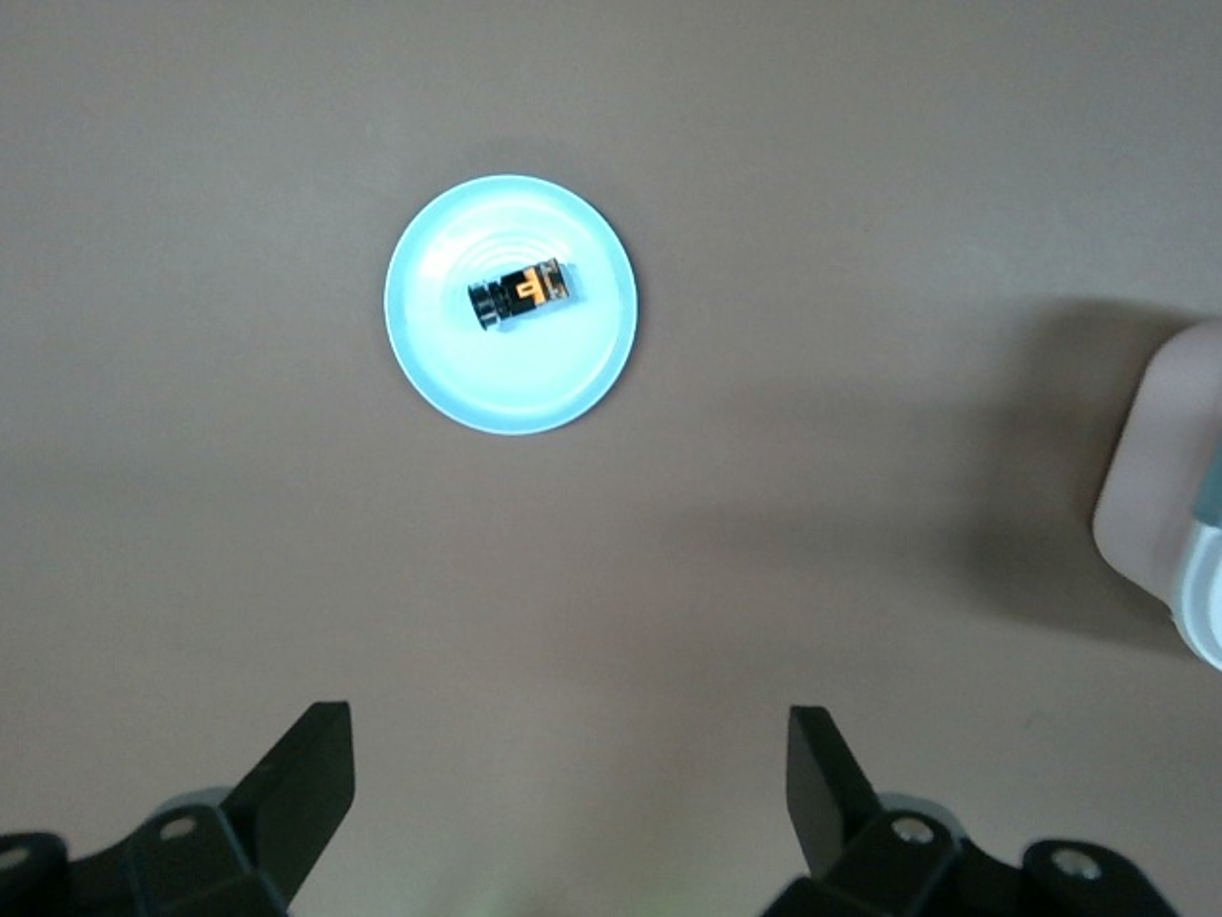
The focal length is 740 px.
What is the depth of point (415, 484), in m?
0.59
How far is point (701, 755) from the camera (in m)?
0.63
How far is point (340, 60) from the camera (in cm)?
52.3
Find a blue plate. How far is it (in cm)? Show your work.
Pixel: (527, 373)
Endpoints: (420, 213), (602, 396)
Size in the image = √((602 - 420)² + (396 - 213)²) = 258 px
Actual size ≈ 18.5 cm
Distance from the camera = focal length · actual size / size in the image = 740 · 18.5 / 258 = 53.1 cm
